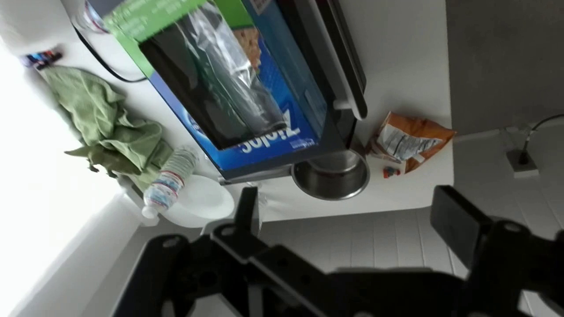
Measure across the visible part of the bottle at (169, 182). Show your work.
Real span ≈ 5.4 cm
Endpoints: (158, 175), (180, 190)
Span in the image = √((180 − 158)² + (190 − 175)²) = 27 px
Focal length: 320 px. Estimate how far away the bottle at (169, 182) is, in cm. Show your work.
Distance = focal length × real span ÷ span in the image = 320 × 5.4 ÷ 27 = 64.0 cm
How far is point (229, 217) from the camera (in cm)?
89.8
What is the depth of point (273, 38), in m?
0.29
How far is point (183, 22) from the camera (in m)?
0.27
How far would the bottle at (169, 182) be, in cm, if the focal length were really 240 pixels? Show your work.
Distance = focal length × real span ÷ span in the image = 240 × 5.4 ÷ 27 = 48.0 cm
